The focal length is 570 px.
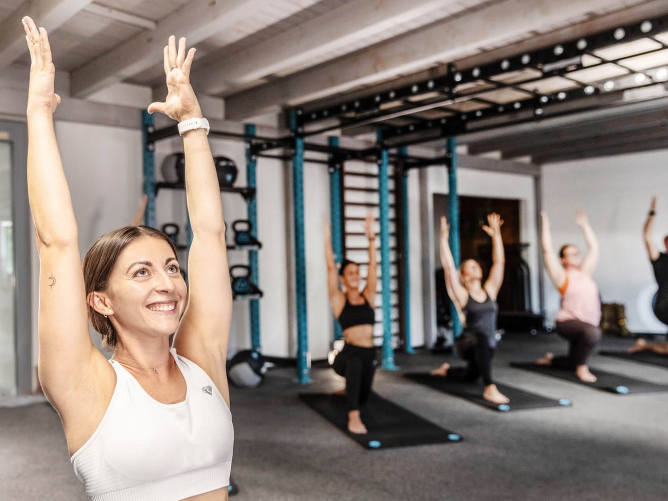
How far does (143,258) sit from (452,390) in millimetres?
4567

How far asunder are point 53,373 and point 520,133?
8066 millimetres

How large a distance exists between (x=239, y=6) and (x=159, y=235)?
8.99 feet

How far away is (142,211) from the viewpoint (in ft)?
16.0

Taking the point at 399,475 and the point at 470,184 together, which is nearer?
the point at 399,475

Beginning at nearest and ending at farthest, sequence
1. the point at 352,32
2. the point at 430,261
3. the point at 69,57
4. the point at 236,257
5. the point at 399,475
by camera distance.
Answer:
1. the point at 399,475
2. the point at 352,32
3. the point at 69,57
4. the point at 236,257
5. the point at 430,261

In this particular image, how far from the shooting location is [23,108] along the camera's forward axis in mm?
5050

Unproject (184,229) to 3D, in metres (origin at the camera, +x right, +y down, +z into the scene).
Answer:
(-1.54, -0.22, 5.85)

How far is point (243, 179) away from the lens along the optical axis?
6.31m

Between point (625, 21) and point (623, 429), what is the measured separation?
9.39 feet

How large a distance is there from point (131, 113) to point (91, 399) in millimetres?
5205

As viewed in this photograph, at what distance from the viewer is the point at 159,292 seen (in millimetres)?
1011

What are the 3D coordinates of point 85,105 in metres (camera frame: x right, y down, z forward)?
(-2.34, -1.36, 5.32)

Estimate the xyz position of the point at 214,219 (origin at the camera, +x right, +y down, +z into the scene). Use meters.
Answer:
(-0.25, -0.07, 1.21)

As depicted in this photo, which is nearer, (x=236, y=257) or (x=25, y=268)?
(x=25, y=268)

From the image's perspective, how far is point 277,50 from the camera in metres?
4.44

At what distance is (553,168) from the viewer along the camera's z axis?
9.98 m

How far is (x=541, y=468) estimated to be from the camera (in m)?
3.31

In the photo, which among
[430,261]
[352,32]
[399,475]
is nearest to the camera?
[399,475]

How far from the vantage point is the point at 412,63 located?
4.44 m

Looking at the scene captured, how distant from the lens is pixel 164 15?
13.3 feet

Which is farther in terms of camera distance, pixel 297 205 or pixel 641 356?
pixel 641 356

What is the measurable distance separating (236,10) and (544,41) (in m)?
2.51
